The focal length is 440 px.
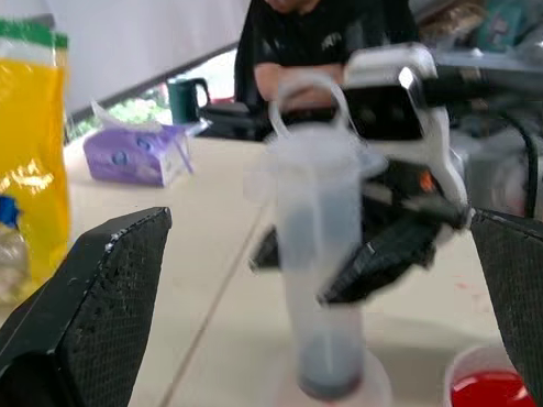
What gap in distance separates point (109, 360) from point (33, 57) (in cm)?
40.0

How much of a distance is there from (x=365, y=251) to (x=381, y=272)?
1.1 centimetres

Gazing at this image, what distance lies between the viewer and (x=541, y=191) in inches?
10.96

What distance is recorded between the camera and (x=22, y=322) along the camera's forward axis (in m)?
0.061

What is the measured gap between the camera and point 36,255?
39.3cm

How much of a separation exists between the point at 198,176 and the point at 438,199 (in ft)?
1.474

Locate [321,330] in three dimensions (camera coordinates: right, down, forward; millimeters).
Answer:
(26, 64, 220)

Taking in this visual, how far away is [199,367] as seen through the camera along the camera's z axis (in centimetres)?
34.3

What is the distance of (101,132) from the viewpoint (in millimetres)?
617

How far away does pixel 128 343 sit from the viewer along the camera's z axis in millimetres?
76

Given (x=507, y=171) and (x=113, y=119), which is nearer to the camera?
(x=507, y=171)

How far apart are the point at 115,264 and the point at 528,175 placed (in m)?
0.281

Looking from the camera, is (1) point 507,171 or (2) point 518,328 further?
(1) point 507,171

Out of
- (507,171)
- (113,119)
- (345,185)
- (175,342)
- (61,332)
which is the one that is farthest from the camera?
(113,119)

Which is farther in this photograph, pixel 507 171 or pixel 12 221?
pixel 12 221

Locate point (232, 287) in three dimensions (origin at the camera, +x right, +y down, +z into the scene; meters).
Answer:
(-0.037, 0.082, 0.425)

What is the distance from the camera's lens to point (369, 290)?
18.9 centimetres

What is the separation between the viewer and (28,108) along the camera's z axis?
374mm

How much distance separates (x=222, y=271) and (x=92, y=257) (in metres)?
0.380

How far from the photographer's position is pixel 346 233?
194 millimetres

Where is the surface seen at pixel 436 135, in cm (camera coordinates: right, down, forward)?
(9.0, -3.7, 23.1)

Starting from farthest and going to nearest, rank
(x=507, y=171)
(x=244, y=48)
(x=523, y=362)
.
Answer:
(x=244, y=48), (x=507, y=171), (x=523, y=362)

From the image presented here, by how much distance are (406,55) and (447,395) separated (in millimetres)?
165
